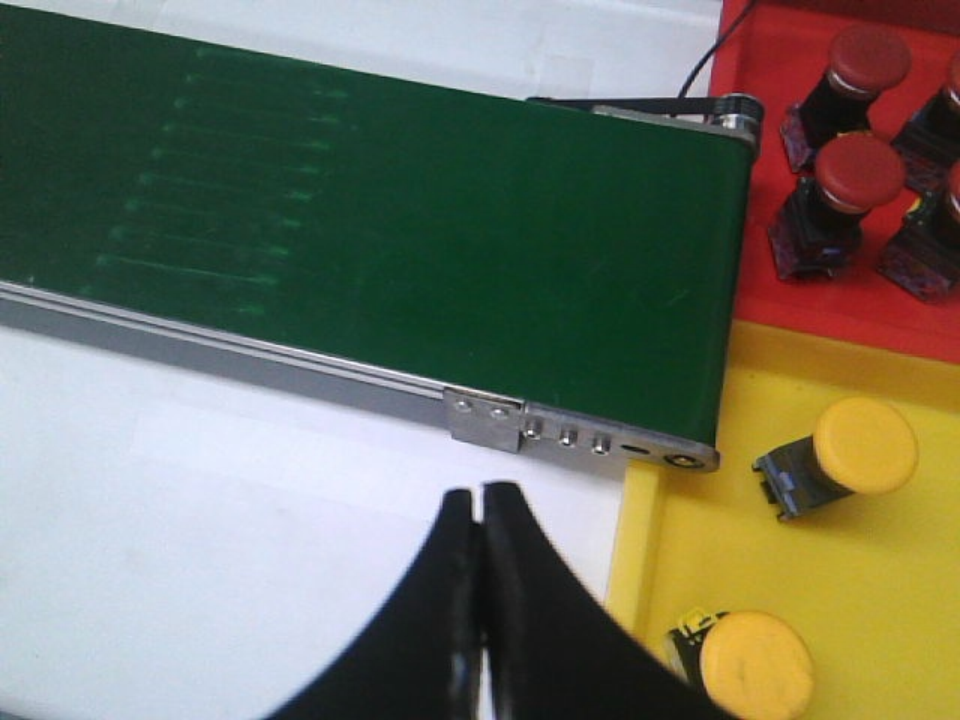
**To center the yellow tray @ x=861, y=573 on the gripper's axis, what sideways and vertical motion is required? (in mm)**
right: 170, then down: 145

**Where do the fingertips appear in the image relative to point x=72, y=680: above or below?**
above

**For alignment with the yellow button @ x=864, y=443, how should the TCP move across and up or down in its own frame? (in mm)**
right: 143, then down: 64

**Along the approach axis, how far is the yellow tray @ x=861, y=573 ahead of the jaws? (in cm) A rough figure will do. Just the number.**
18

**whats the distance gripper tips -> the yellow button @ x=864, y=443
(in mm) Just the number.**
219

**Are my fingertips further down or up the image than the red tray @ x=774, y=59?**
down

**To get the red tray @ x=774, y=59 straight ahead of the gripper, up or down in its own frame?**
up

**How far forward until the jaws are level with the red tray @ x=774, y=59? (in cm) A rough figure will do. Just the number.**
39

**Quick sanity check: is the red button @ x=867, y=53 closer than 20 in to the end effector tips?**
yes

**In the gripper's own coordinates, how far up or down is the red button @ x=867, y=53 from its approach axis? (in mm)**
up: 75

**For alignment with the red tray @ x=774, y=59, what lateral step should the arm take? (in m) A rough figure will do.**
right: 0.18

